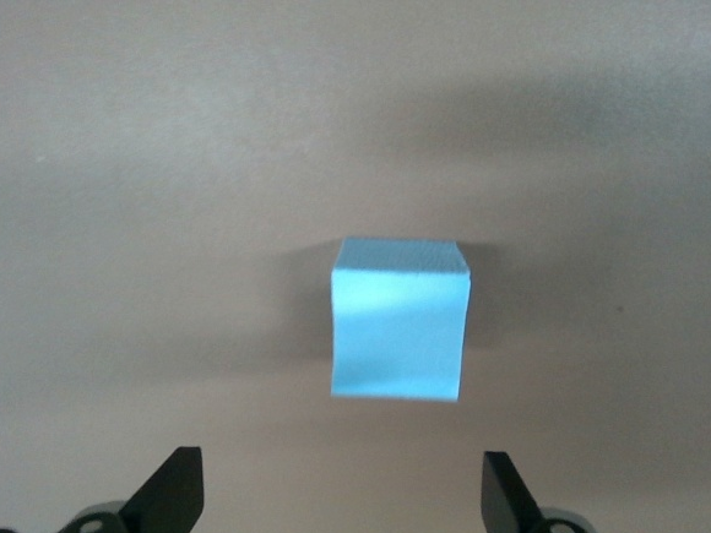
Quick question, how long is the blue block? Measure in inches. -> Approx. 3.0in.
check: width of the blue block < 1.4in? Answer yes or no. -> No.
